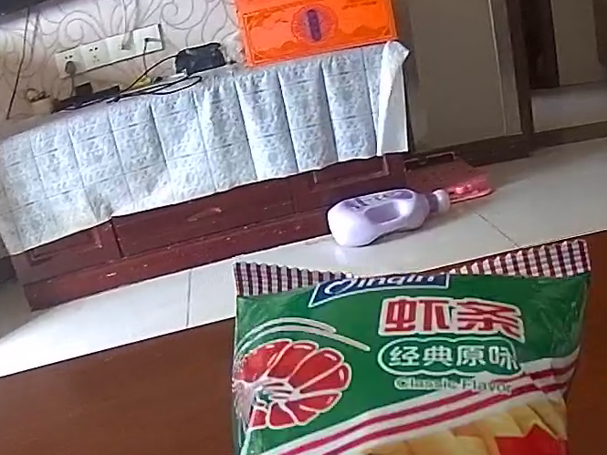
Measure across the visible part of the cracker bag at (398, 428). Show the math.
Physical span ~ 6.5 cm
Endpoints: (234, 428), (566, 428)
Span in pixels = 566 - 234 = 332 px
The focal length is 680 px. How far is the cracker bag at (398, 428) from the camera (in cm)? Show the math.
Depth = focal length * physical span / span in pixels = 680 * 6.5 / 332 = 13.3 cm
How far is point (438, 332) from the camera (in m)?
0.136
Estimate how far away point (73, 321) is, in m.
1.880
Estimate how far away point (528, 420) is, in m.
0.127
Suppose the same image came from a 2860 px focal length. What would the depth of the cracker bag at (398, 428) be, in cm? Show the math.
Depth = focal length * physical span / span in pixels = 2860 * 6.5 / 332 = 56.0 cm
